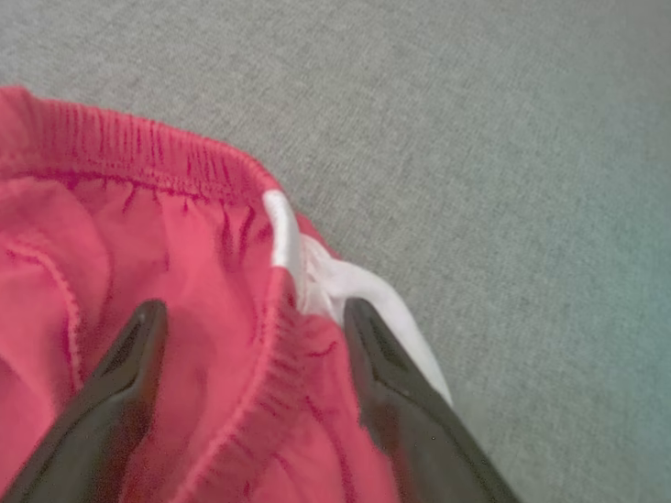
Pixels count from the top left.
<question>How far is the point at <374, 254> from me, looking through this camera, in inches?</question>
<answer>5.4</answer>
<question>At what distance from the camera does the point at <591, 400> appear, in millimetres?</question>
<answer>143</answer>
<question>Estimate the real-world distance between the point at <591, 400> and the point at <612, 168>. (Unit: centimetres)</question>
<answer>9.6</answer>
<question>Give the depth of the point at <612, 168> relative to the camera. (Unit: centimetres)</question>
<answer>19.3</answer>
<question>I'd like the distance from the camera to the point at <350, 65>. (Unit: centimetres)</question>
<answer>17.5</answer>
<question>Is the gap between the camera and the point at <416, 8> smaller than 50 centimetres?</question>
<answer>yes</answer>
